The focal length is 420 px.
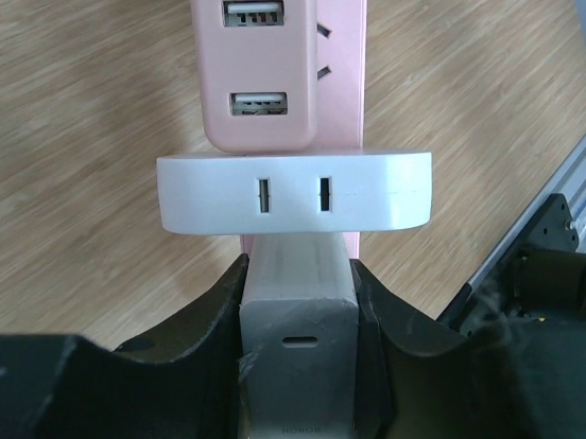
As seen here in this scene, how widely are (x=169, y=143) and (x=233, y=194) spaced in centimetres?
14.6

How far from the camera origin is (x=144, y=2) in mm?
212

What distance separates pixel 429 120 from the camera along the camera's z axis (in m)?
0.320

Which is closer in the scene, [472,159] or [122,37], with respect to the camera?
[122,37]

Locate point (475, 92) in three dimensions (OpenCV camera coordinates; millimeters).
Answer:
(155, -108, 347)

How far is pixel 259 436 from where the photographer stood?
10.7 cm

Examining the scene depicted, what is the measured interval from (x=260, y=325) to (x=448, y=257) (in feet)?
0.896

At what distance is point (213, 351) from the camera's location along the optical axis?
0.078 m

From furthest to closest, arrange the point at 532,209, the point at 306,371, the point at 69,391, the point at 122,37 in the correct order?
the point at 532,209 > the point at 122,37 > the point at 306,371 > the point at 69,391

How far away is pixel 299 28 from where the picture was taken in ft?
0.293

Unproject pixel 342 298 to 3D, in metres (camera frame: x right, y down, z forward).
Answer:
(0.012, 0.019, 0.100)

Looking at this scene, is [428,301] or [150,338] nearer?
[150,338]

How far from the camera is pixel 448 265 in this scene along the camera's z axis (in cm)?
33.8

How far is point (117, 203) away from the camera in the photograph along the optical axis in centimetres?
20.9

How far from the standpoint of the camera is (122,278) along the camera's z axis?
0.694ft

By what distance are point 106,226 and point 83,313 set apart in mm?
43

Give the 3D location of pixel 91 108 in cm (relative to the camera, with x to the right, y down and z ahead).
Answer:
(-9.6, -5.3, 20.2)

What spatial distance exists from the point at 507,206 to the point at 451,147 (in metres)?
0.095

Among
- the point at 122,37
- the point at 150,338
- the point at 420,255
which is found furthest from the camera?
the point at 420,255

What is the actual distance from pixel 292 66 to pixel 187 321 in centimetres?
6.0

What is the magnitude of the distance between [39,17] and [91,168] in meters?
0.070

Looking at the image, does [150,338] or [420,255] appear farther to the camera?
[420,255]

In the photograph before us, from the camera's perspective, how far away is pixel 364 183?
0.288 ft
